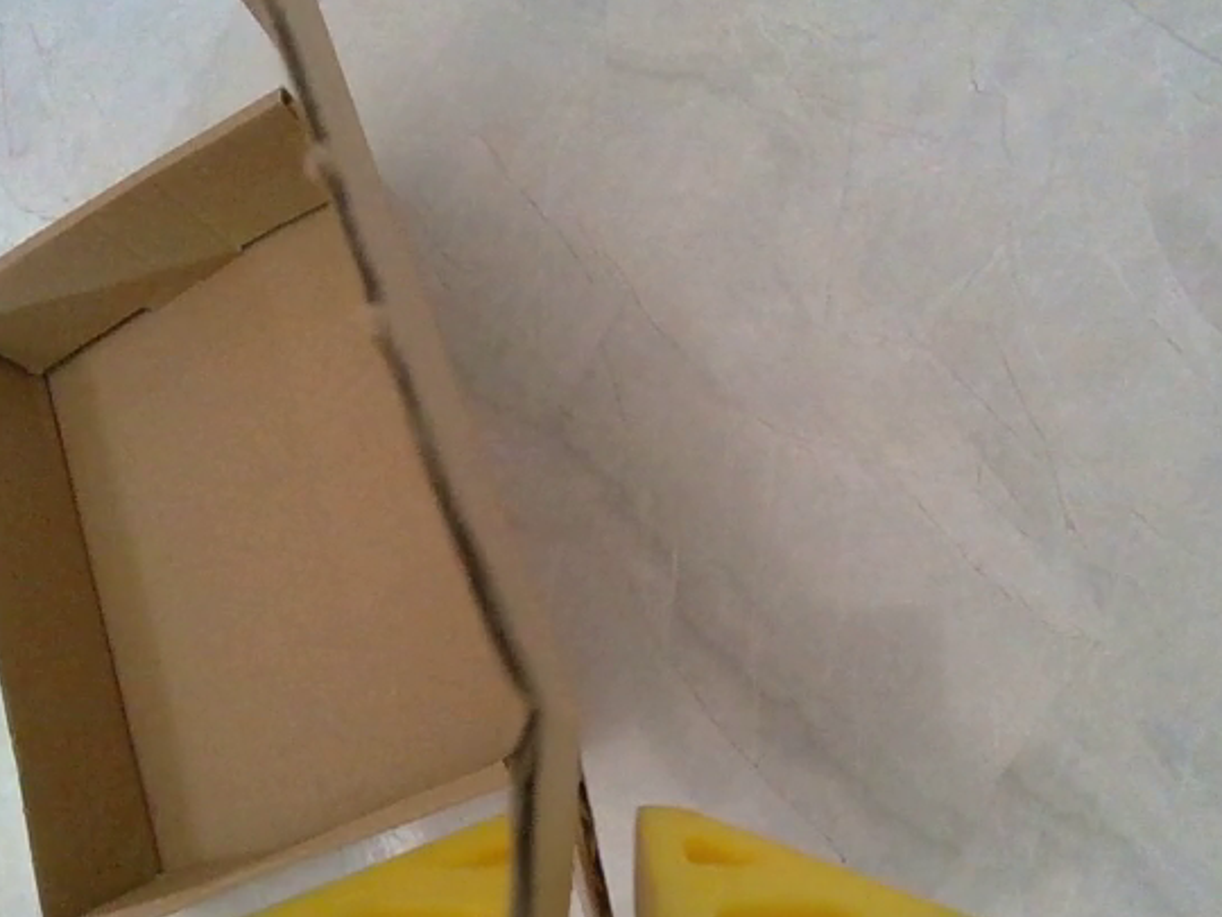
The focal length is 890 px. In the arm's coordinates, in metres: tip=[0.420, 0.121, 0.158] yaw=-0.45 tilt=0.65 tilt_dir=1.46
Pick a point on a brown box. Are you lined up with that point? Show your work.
Brown box: at (250, 671)
Spot straight below the gripper: (734, 735)
Gap right in the picture ≈ -0.146 m
Gap up in the picture ≈ 0.018 m
Picture right, in the arm's axes = (cos(yaw), sin(yaw)) = (cos(-0.45), sin(-0.45)) = (0.900, -0.435)
Picture up, in the arm's axes = (-sin(yaw), cos(yaw)) = (0.435, 0.900)
Move = gap right × picture right + gap up × picture up = -0.146 × (0.900, -0.435) + 0.018 × (0.435, 0.900) = (-0.124, 0.080) m
New position = tip + move = (0.420, 0.121) + (-0.124, 0.080) = (0.296, 0.201) m
Length of the move = √((-0.124)² + 0.080²) = 0.148 m
Lined up (within 0.02 m)? 0.148 ≥ 0.02, so no
